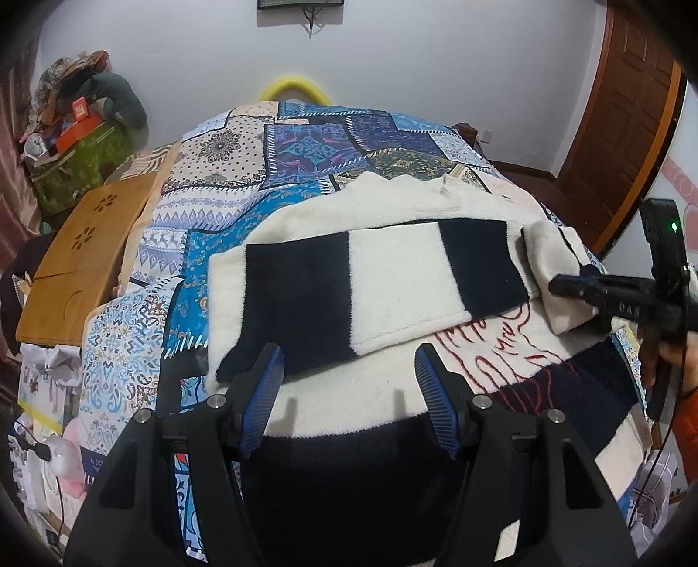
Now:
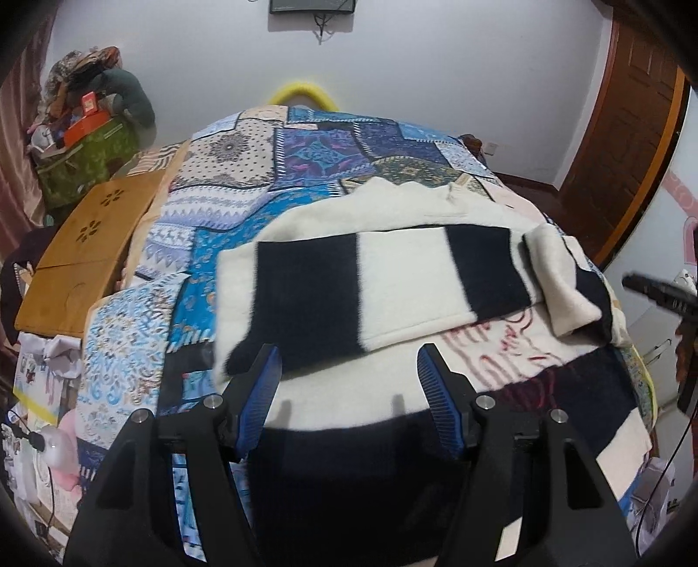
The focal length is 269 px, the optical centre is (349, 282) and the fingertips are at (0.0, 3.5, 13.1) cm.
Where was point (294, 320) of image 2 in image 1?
[285, 325]
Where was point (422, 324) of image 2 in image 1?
[416, 326]
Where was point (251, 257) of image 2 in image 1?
[242, 261]
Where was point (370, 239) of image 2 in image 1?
[362, 237]
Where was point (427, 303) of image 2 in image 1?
[421, 303]
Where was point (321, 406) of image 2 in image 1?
[318, 410]
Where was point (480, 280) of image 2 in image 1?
[475, 277]
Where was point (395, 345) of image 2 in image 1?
[390, 348]
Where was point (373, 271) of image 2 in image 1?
[365, 270]
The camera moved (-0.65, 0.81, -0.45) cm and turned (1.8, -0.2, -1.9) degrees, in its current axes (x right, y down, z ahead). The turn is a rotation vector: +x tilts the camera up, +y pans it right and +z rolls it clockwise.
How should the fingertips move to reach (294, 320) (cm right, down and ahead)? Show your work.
Same point in image 1: (285, 325)
Lens distortion: small
With the camera's turn undone = (285, 325) rotated by (-1.8, 0.2, 1.9) degrees = (284, 332)
Shift in y = 332 − 320 = 12 px
Pixels from centre = 332 − 282 = 50 px
Depth = (focal length × move down − pixels from centre × move ahead) / shift = (269 × 0.81 − 50 × (-0.45)) / 12 = (217.89 − (-22.5)) / 12 = 240.39 / 12 = 20.0 cm
Right of the camera = (x − centre x) × depth / focal length = (294 − 349) × 20.0 / 269 = -4.1 cm
Down from the camera = (y − centre y) × depth / focal length = (320 − 282) × 20.0 / 269 = 2.8 cm
Offset = (right, down, depth) − fingertips = (-4.1, 2.8, 20.0) − (0.0, 3.5, 13.1) = (-4.1, -0.7, 6.9) cm
Would the fingertips close on that exact spot? no
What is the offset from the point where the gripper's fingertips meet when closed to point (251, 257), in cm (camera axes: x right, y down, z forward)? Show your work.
Same point in image 1: (242, 261)
Lens distortion: small
With the camera's turn undone = (242, 261) rotated by (-1.8, 0.2, 1.9) degrees = (244, 266)
Shift in y = 266 − 257 = 9 px, too small to triangulate
Depth ≈ 24.9 cm
Right of the camera ≈ -9.5 cm
Down from the camera ≈ -2.4 cm
Offset = (right, down, depth) − fingertips = (-9.5, -2.4, 24.9) − (0.0, 3.5, 13.1) = (-9.5, -5.9, 11.8) cm
Would the fingertips close on that exact spot? no
